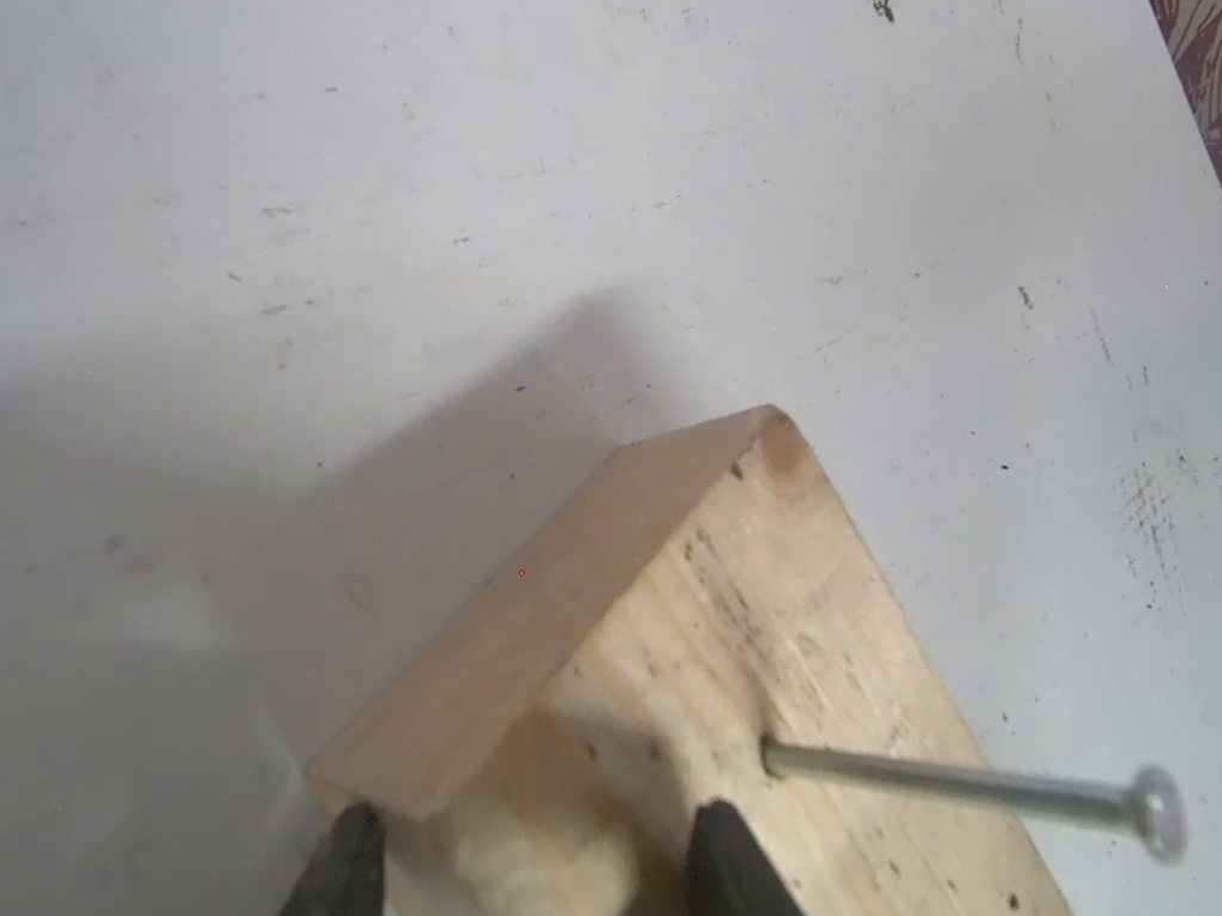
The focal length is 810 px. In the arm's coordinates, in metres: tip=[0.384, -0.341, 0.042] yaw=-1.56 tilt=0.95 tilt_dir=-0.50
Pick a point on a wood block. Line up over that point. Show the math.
Wood block: at (692, 622)
Going straight down, the gripper lands at: (531, 842)
Error right in the image: about 0.019 m
Error up in the image: about 0.024 m
Image right, in the arm's axes = (cos(yaw), sin(yaw)) = (cos(-1.56), sin(-1.56)) = (0.011, -1.000)
Image up, in the arm's axes = (-sin(yaw), cos(yaw)) = (1.000, 0.011)
Move = error right * image right + error up * image up = 0.019 * (0.011, -1.000) + 0.024 * (1.000, 0.011) = (0.024, -0.019) m
New position = tip + move = (0.384, -0.341) + (0.024, -0.019) = (0.408, -0.360) m
Distance to move = sqrt(0.024^2 + (-0.019)^2) = 0.031 m
Lined up before moving (within 0.02 m)? 0.031 >= 0.02, so no
